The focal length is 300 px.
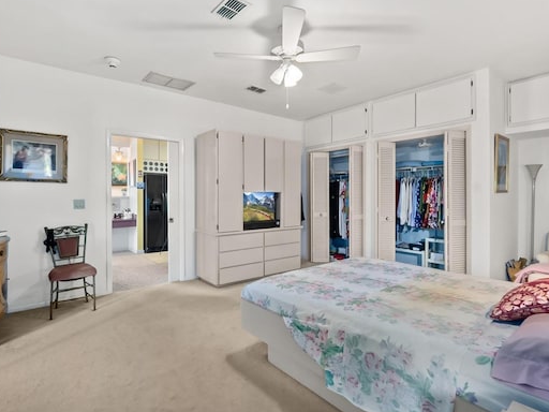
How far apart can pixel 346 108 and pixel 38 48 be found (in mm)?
4187

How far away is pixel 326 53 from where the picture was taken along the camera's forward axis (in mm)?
2543

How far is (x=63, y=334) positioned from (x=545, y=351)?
3.48 metres

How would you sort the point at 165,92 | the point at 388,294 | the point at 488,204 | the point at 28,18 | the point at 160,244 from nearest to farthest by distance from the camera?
the point at 388,294 → the point at 28,18 → the point at 488,204 → the point at 165,92 → the point at 160,244

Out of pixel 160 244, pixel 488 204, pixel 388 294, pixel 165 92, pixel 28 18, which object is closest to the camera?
pixel 388 294

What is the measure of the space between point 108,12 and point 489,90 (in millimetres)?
4035

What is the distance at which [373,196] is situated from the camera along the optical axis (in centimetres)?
479

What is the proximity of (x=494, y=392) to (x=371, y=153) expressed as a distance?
13.1ft

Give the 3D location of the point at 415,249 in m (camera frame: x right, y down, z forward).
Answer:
(2.33, 0.71, 4.97)

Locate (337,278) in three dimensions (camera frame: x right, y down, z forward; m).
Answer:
(0.52, 0.59, 2.48)

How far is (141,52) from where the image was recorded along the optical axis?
10.3ft

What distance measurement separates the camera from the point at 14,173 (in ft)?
10.9

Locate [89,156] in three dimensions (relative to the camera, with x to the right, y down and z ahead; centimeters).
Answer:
(-231, -62, 376)

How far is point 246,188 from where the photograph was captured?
4473 mm

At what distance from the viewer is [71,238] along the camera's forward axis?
3.53 m

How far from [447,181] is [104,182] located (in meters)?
4.47

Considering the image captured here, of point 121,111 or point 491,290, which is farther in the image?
point 121,111

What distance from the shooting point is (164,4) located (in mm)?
2374

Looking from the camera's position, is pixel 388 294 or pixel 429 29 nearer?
pixel 388 294

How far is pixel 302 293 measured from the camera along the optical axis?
2127 mm

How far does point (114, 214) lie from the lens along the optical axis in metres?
7.07

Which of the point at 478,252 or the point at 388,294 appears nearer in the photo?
the point at 388,294

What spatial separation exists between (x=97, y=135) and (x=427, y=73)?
4195 mm
